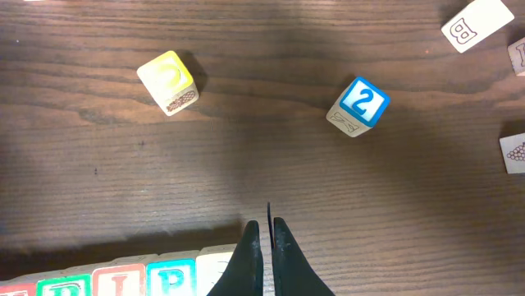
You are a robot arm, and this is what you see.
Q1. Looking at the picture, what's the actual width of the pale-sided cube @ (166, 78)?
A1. The breadth of the pale-sided cube @ (166, 78) is about 2.9 centimetres.

